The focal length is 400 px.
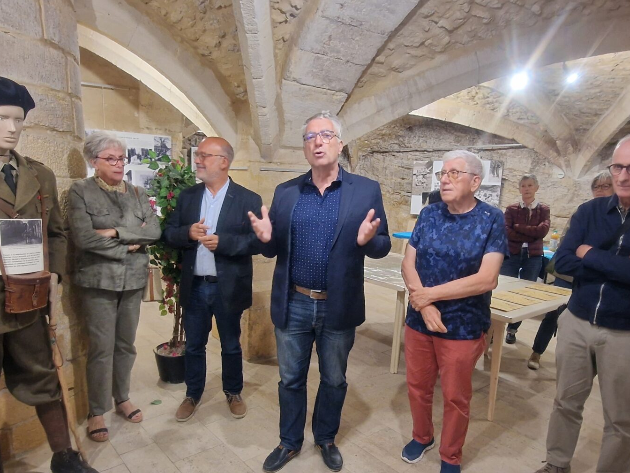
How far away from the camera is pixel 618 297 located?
180 cm

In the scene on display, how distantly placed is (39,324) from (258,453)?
134 centimetres

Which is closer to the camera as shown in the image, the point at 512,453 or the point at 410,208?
the point at 512,453

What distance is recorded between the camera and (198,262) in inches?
95.4

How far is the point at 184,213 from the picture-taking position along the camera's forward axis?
8.05 feet

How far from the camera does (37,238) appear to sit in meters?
1.64

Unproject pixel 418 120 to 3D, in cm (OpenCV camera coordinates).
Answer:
(214, -242, 877)

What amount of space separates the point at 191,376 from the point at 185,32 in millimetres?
2490

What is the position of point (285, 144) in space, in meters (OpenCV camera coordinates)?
(-0.25, -0.76, 3.39)

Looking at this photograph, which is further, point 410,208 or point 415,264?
point 410,208

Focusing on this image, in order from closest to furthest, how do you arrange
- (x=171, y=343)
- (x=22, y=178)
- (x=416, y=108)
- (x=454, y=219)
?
(x=22, y=178), (x=454, y=219), (x=171, y=343), (x=416, y=108)

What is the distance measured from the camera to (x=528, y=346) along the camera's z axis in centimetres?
421

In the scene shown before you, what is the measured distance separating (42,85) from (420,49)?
2764mm

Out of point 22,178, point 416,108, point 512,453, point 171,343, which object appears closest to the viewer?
point 22,178

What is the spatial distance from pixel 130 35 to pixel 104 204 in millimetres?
1456

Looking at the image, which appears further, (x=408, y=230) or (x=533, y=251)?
(x=408, y=230)

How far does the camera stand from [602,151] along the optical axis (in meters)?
6.76

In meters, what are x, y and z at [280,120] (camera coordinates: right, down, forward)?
(-0.29, -0.91, 3.24)

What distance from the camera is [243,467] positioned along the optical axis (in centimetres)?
210

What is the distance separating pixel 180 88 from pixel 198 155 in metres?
1.18

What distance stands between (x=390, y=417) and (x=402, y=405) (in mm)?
211

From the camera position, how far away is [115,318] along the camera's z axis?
88.7 inches

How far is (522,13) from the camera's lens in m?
3.26
